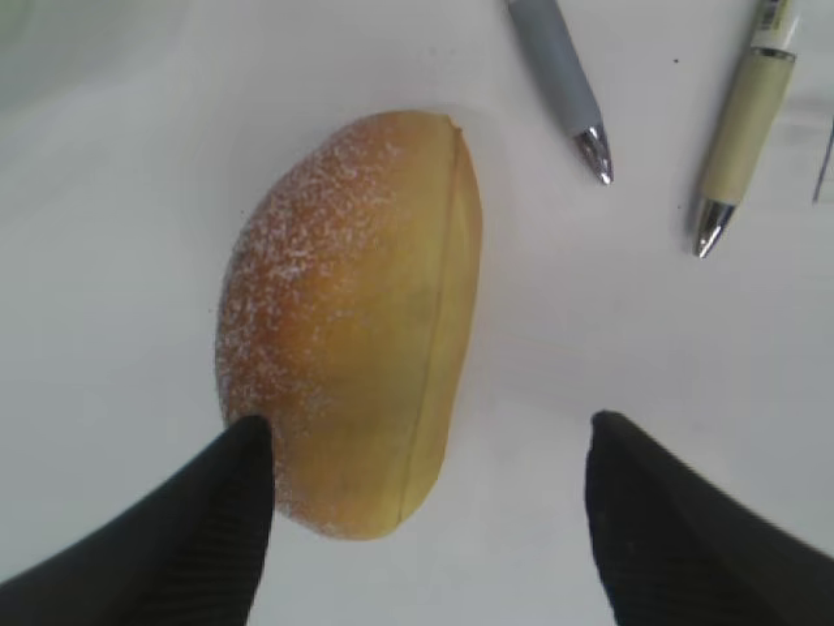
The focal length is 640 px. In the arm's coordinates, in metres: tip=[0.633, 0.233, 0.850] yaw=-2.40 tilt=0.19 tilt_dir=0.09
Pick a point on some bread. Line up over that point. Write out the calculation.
Bread: pixel (352, 279)
Spot straight below the gripper: (449, 387)
Gap right in the picture ≈ -0.021 m
Gap up in the picture ≈ 0.029 m
Picture right, in the arm's axes = (cos(yaw), sin(yaw)) = (cos(-2.40), sin(-2.40)) = (-0.737, -0.675)
Picture up, in the arm's axes = (-sin(yaw), cos(yaw)) = (0.675, -0.737)
Move = gap right × picture right + gap up × picture up = -0.021 × (-0.737, -0.675) + 0.029 × (0.675, -0.737) = (0.035, -0.007) m
Goal = tip + move = (0.633, 0.233) + (0.035, -0.007) = (0.668, 0.226) m
Distance to move = √(0.035² + (-0.007)²) = 0.036 m
Lined up before the move (within 0.02 m)? 0.036 ≥ 0.02, so no
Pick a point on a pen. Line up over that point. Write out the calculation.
Pen: pixel (571, 103)
Spot straight below the gripper: (449, 387)
Gap right in the picture ≈ 0.027 m
Gap up in the picture ≈ 0.066 m
Picture right, in the arm's axes = (cos(yaw), sin(yaw)) = (cos(-2.40), sin(-2.40)) = (-0.737, -0.675)
Picture up, in the arm's axes = (-sin(yaw), cos(yaw)) = (0.675, -0.737)
Move = gap right × picture right + gap up × picture up = 0.027 × (-0.737, -0.675) + 0.066 × (0.675, -0.737) = (0.025, -0.067) m
Goal = tip + move = (0.633, 0.233) + (0.025, -0.067) = (0.658, 0.166) m
Distance to move = √(0.025² + (-0.067)²) = 0.072 m
Lined up before the move (within 0.02 m)? 0.072 ≥ 0.02, so no
